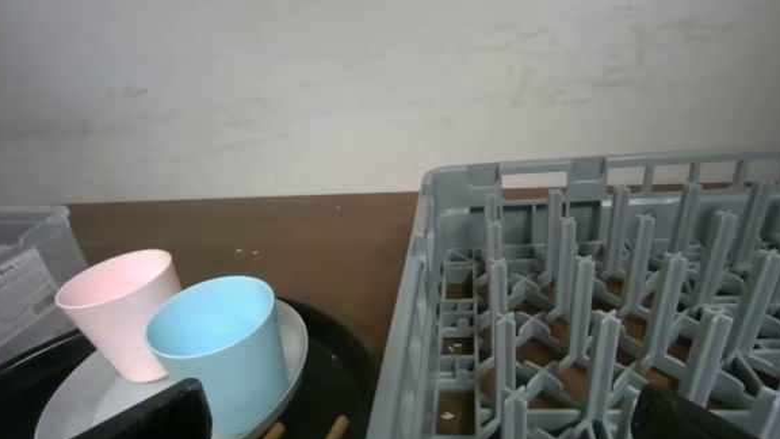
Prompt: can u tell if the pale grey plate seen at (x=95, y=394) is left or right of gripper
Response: left

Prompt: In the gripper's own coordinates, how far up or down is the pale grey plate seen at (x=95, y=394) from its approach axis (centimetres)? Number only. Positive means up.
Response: -17.6

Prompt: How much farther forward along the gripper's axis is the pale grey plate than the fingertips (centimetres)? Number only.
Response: 18.4

